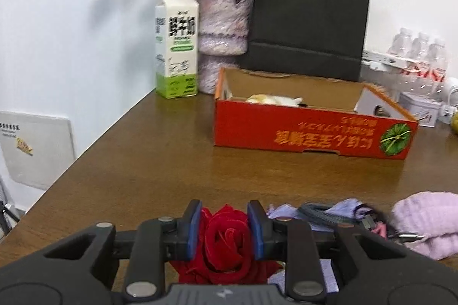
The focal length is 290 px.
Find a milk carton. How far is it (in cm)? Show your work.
Location: (176, 45)
Edges: (155, 43), (197, 43)
Span in pixels = 197 - 155 = 42 px
Actual span: about 8.8 cm
Depth = focal length * actual span / span in pixels = 290 * 8.8 / 42 = 60.8 cm
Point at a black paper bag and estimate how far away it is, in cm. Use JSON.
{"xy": [309, 16], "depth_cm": 55.1}
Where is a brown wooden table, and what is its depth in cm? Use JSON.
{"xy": [158, 172], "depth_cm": 34.0}
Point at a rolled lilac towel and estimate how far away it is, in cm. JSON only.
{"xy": [436, 227], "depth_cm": 20.7}
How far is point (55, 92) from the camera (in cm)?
80.9
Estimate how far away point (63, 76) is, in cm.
78.2
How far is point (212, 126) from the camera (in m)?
0.476
